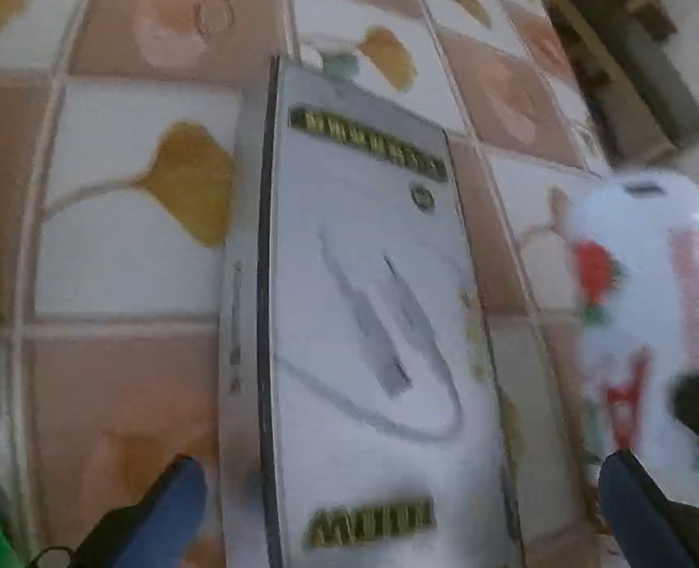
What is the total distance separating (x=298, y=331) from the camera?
0.396 ft

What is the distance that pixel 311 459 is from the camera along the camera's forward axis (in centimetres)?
10.8

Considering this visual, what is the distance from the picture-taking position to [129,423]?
0.123 m

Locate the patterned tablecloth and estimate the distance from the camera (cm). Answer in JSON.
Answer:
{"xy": [120, 261], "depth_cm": 14.0}

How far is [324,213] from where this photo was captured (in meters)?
0.141

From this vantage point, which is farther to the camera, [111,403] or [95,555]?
[111,403]

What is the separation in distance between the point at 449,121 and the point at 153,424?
0.198 m

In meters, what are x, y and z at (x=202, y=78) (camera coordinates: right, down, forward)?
(-0.061, -0.083, 0.182)

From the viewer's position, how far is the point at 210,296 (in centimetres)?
14.9

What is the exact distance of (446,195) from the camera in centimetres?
17.3

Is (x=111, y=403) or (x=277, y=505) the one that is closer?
(x=277, y=505)

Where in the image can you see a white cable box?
(378, 375)

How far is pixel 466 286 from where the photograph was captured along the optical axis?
6.27 inches

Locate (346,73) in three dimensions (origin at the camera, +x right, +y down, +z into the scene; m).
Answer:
(-0.003, -0.100, 0.221)

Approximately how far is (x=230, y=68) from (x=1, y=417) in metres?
0.156

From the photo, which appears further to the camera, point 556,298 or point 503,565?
point 556,298

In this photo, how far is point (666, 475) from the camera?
13.3cm

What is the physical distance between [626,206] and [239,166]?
144 millimetres

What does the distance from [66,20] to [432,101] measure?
183mm

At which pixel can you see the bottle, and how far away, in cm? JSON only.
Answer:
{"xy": [643, 292], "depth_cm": 15.8}
